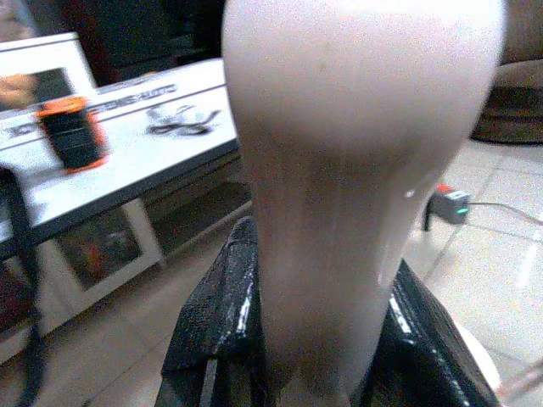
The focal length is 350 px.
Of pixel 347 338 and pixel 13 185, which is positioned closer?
pixel 347 338

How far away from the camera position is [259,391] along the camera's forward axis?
62 millimetres

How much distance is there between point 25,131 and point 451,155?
2.382 feet

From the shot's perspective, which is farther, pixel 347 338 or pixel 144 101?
pixel 144 101

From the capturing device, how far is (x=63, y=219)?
1.218ft

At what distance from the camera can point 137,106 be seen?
76.0 cm

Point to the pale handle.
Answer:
(356, 170)

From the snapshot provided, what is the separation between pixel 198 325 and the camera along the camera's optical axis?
0.06m

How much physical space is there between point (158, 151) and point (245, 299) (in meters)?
0.47

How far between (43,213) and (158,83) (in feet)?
1.65

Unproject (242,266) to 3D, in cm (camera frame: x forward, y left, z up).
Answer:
(6.6, 0.6, -1.2)

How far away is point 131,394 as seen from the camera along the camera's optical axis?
88.3 cm

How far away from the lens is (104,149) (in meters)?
0.51

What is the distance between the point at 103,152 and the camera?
496 millimetres

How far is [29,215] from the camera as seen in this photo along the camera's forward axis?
0.37 meters

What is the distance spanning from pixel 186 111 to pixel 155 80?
0.624 ft

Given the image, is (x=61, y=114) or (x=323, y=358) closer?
(x=323, y=358)

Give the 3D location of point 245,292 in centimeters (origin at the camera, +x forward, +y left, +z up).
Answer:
(6.1, 0.5, -1.6)
